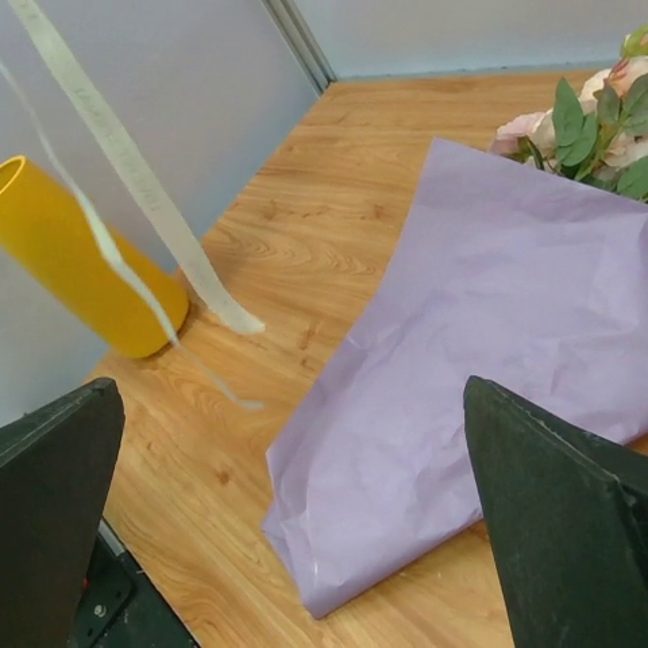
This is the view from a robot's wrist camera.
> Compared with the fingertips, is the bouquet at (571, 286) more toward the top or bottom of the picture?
Top.
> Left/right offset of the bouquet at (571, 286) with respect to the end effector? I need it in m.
0.193 m right.
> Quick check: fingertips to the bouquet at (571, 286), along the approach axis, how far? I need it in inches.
7.3 in.
